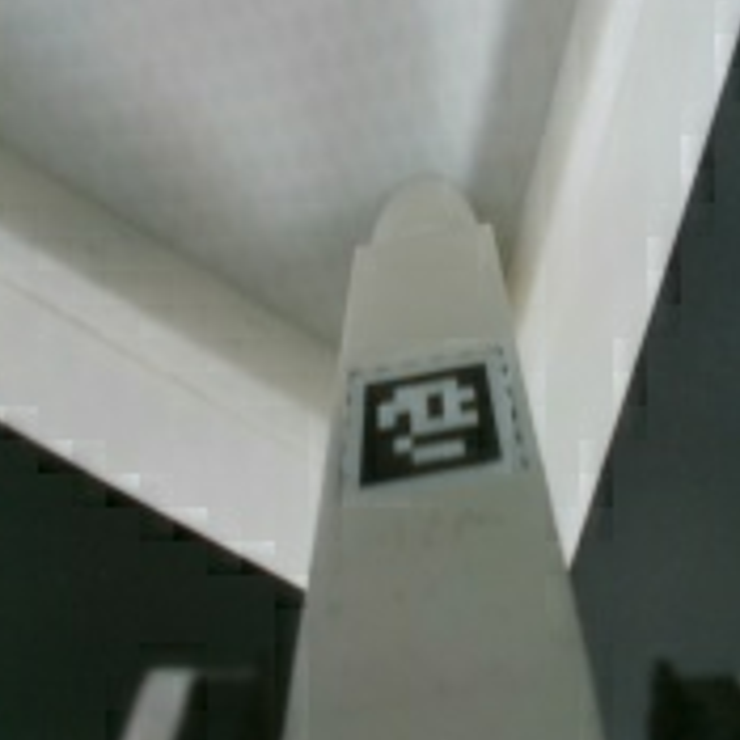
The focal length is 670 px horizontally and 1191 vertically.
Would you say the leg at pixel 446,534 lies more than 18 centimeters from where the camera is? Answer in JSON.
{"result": false}

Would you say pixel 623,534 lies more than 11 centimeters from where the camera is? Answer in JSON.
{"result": true}

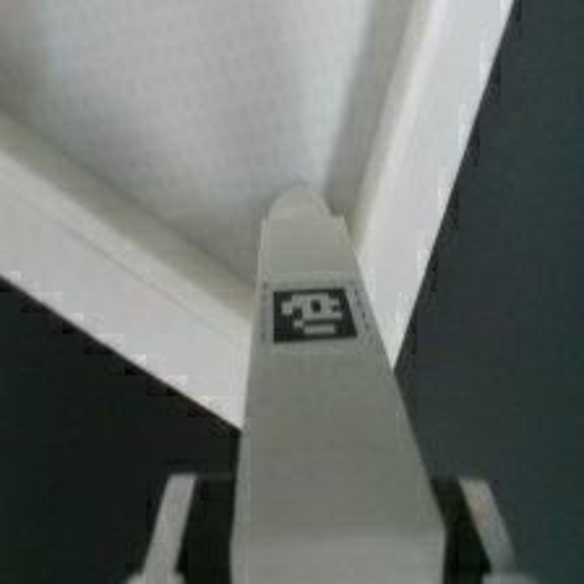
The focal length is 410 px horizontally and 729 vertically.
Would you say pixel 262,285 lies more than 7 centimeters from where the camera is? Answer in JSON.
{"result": true}

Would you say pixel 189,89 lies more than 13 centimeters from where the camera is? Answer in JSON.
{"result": true}

